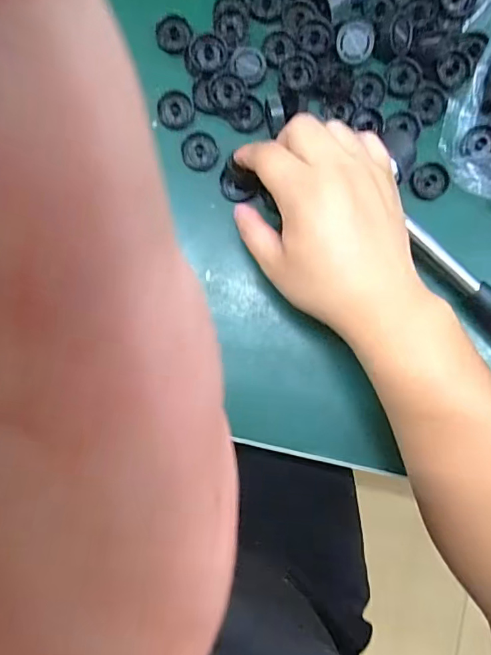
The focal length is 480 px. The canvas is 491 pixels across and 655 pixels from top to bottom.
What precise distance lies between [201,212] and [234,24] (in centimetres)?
13.0

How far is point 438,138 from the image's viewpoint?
0.339 meters

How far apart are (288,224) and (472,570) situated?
0.775ft

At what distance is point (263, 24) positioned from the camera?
338 millimetres

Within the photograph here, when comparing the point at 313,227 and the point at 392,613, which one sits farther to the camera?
the point at 392,613

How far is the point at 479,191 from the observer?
1.071 feet

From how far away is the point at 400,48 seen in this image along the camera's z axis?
334 mm

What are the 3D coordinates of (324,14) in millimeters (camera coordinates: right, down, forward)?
(54, -214, 330)

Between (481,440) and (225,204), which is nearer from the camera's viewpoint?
(481,440)

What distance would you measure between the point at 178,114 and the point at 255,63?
6.4 cm

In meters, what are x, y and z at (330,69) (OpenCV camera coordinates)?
(0.059, -0.179, 0.335)

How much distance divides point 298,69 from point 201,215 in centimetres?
11.9

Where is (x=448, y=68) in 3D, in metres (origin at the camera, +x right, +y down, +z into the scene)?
(0.141, -0.180, 0.335)

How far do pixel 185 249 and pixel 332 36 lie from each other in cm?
17.8

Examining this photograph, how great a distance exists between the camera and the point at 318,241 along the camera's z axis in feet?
0.853

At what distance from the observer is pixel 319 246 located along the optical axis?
0.260m

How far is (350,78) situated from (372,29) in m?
0.034

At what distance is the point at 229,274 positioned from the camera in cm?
33.5

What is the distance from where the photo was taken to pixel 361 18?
1.082ft

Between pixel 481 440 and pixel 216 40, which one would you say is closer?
pixel 481 440

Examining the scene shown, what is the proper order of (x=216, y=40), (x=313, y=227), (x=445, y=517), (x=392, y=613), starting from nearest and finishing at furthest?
(x=313, y=227) → (x=445, y=517) → (x=216, y=40) → (x=392, y=613)

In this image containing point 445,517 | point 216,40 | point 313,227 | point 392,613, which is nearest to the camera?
point 313,227

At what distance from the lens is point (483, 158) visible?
1.073 ft
